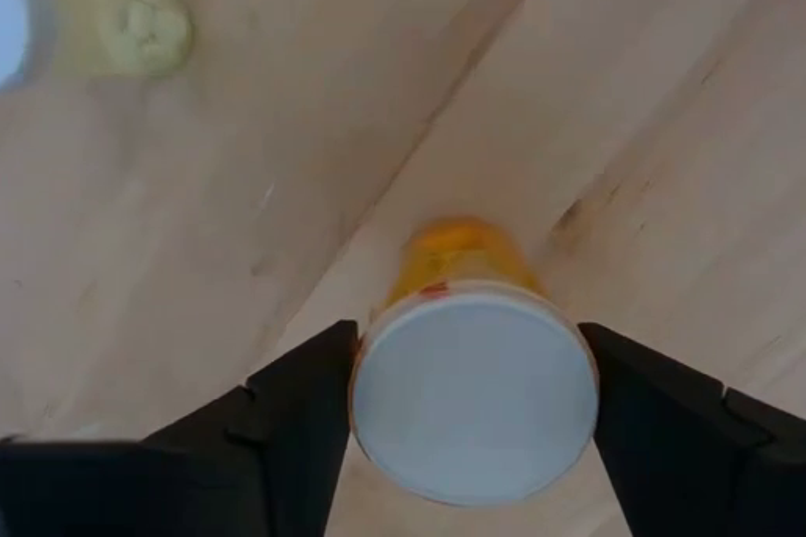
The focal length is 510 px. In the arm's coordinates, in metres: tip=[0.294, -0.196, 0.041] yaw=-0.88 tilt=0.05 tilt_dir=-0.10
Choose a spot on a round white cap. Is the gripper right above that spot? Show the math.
Round white cap: pixel (470, 384)
Going straight down, the gripper lands at: (474, 348)
Error right in the image ≈ -0.003 m
Error up in the image ≈ 0.001 m
Image right, in the arm's axes = (cos(yaw), sin(yaw)) = (cos(-0.88), sin(-0.88)) = (0.637, -0.771)
Image up, in the arm's axes = (-sin(yaw), cos(yaw)) = (0.771, 0.637)
Move = error right · image right + error up · image up = -0.003 · (0.637, -0.771) + 0.001 · (0.771, 0.637) = (-0.001, 0.003) m
Target = tip + move = (0.294, -0.196) + (-0.001, 0.003) = (0.293, -0.193) m
Length of the move = √((-0.001)² + 0.003²) = 0.003 m
Lined up (within 0.02 m)? 0.003 < 0.02, so yes
